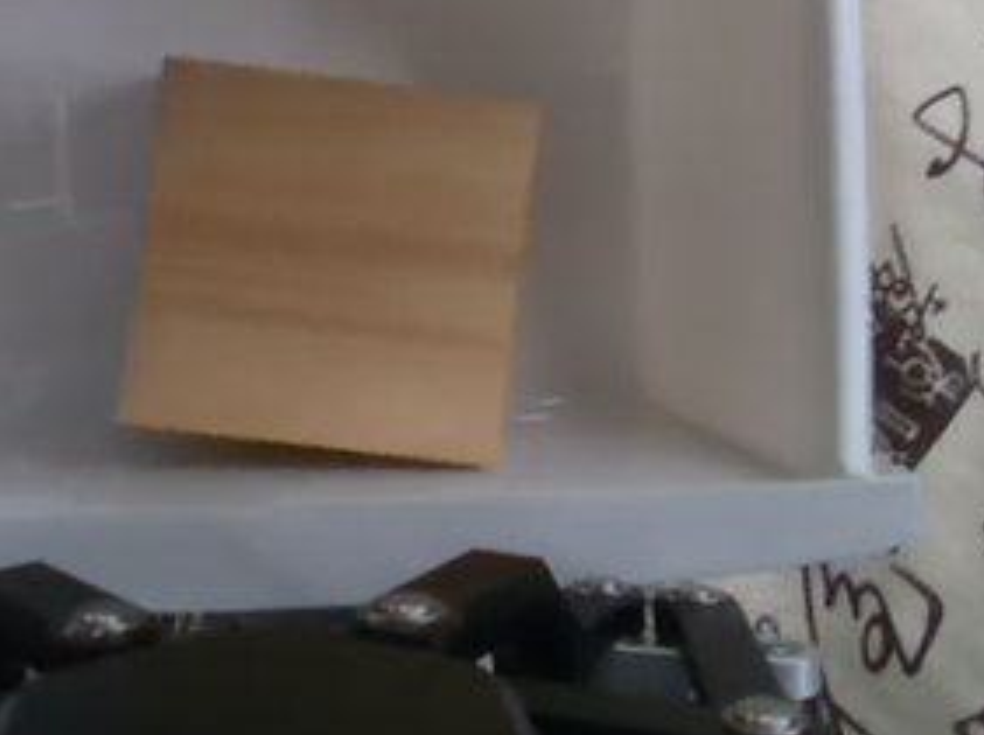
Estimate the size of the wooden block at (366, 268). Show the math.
True size ≈ 5.6 cm
Endpoints: (144, 240), (516, 287)
Apparent size = √((516 - 144)² + (287 - 240)²) = 375 px
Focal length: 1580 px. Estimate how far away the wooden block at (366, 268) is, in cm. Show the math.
Distance from the camera = focal length · true size / apparent size = 1580 · 5.6 / 375 = 23.6 cm
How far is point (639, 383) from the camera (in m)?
0.309
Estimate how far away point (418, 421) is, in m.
0.233
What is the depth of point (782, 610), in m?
0.311
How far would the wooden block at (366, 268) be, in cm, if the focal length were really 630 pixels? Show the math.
Distance from the camera = focal length · true size / apparent size = 630 · 5.6 / 375 = 9.4 cm
